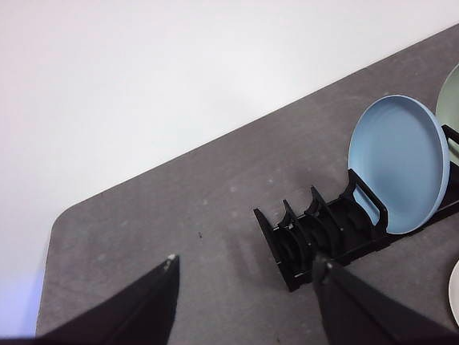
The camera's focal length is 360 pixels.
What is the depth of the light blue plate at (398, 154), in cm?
53.1
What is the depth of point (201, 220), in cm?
73.3
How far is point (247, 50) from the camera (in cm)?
79.6
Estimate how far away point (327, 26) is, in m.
0.812
